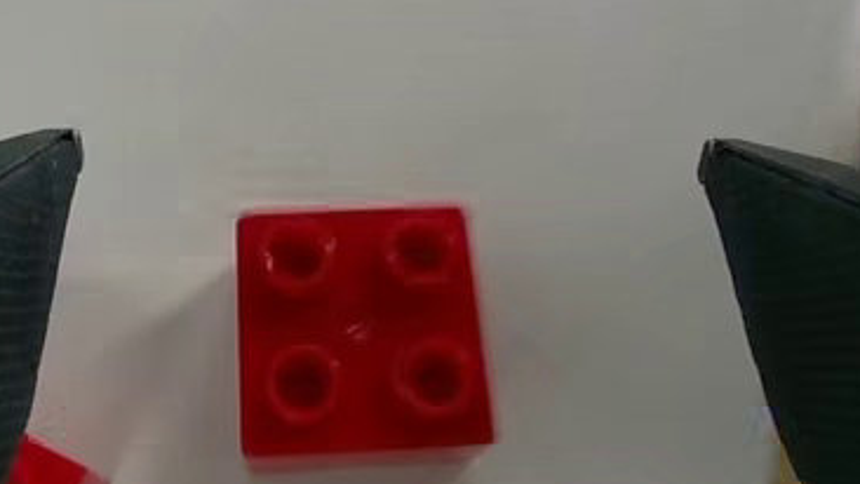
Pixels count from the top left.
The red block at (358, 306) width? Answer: To grasp the red block at (358, 306), the gripper must open about 30 mm.
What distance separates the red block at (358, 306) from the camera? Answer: Relative to the camera, the red block at (358, 306) sits at a depth of 119 mm.
